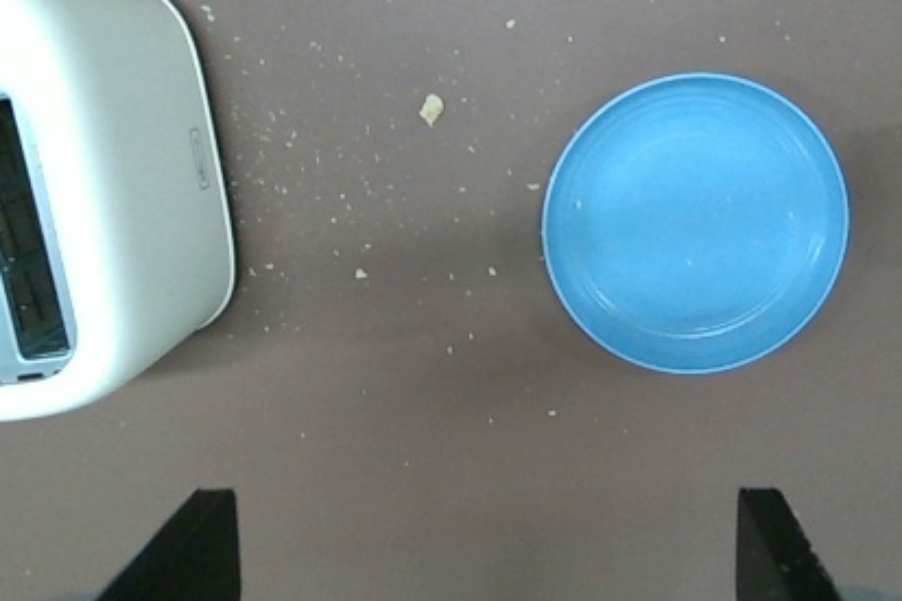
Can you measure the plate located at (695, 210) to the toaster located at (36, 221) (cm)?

Somewhere around 38.5 cm.

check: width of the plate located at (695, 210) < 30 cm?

yes

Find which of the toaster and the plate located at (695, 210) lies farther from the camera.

the plate

